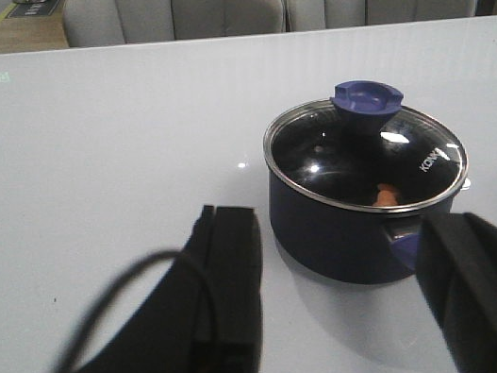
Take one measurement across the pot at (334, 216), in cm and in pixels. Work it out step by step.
True size: about 16.1 cm
Edges: (302, 264), (402, 96)
Apparent size = sqrt((402 - 302)^2 + (264 - 96)^2) = 196 px
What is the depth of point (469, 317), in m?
0.09
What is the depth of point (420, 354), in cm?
33.4
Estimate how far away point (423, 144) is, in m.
0.40
